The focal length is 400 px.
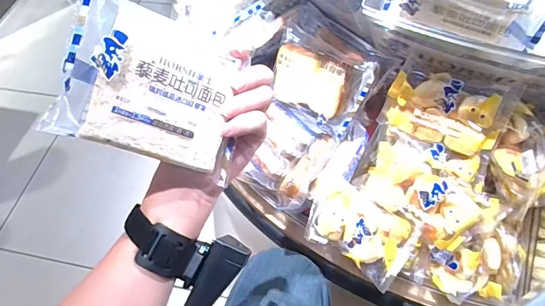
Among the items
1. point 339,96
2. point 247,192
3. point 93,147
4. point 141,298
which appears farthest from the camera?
point 93,147

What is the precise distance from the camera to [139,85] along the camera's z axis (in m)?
0.288

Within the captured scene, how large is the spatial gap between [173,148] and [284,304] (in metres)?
0.292

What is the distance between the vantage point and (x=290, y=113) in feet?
1.868

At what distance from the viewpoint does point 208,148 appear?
0.308m

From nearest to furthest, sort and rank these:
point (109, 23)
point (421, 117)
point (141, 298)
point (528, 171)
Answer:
1. point (109, 23)
2. point (141, 298)
3. point (528, 171)
4. point (421, 117)

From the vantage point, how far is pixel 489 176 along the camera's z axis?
0.468m

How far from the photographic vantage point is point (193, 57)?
30.0 cm

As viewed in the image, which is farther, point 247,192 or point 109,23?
point 247,192

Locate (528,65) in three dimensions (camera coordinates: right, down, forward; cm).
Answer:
(23.8, -8.1, 36.8)

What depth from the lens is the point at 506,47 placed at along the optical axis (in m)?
0.370

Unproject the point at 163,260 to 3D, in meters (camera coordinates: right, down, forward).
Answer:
(-0.087, 0.086, 0.315)

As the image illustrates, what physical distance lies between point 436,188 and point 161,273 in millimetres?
303

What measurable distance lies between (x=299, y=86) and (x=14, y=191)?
1195mm

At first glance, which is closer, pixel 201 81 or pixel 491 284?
pixel 201 81

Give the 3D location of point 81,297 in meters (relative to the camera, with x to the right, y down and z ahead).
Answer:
(-0.149, 0.112, 0.307)

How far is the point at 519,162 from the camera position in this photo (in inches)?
16.43

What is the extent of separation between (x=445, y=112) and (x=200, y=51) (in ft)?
0.950

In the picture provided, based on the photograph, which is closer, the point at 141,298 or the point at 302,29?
the point at 141,298

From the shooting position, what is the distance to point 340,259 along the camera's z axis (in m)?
0.574

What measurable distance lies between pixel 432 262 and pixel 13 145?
1.454 metres

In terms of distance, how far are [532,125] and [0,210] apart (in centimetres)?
145.8

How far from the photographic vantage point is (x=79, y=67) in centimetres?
28.2
